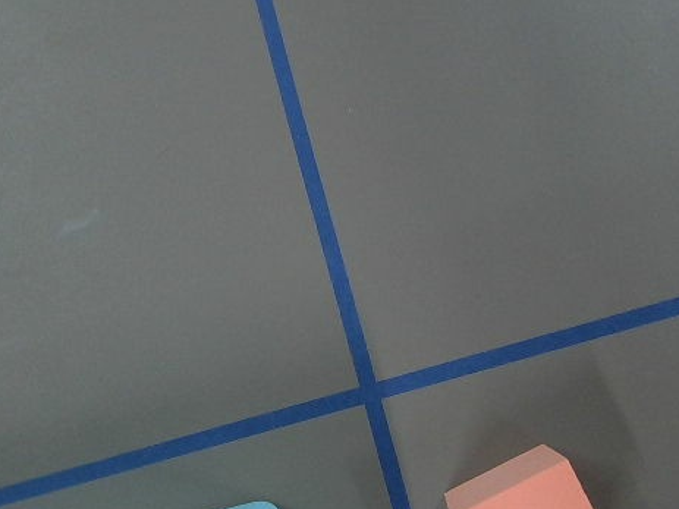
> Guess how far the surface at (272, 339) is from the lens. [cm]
About 40.0 centimetres
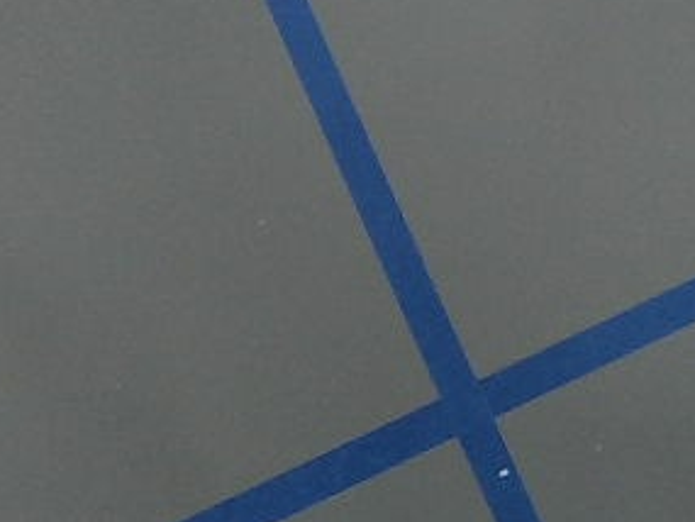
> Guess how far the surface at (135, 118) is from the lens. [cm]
About 29.0 centimetres
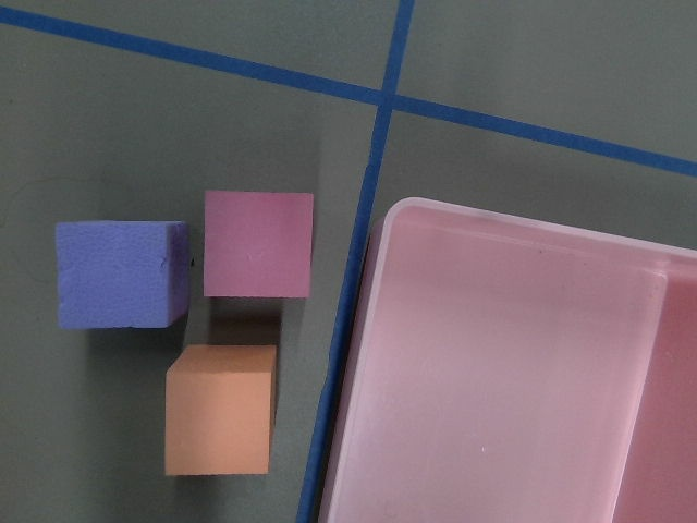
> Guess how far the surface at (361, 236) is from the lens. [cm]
About 34.9 centimetres
